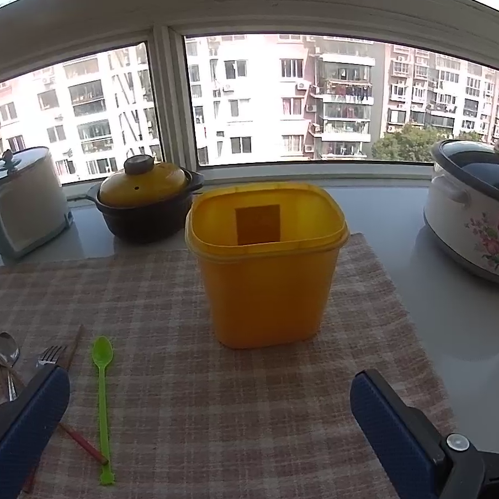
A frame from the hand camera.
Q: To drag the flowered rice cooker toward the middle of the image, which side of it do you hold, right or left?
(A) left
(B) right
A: A
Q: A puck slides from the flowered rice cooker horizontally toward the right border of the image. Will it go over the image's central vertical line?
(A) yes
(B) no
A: B
